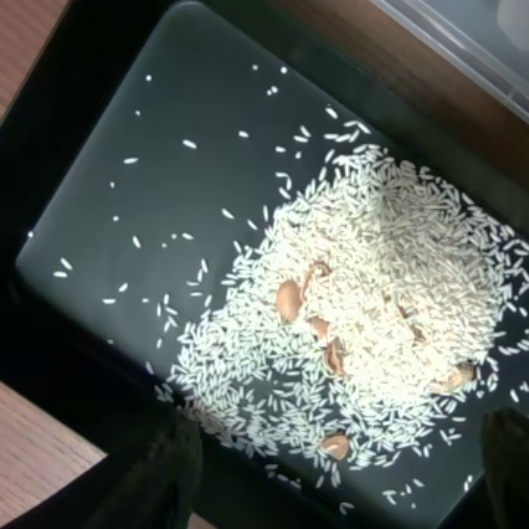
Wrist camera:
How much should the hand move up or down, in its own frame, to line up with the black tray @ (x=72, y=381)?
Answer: 7.0 cm down
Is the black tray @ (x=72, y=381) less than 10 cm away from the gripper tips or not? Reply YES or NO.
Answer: NO
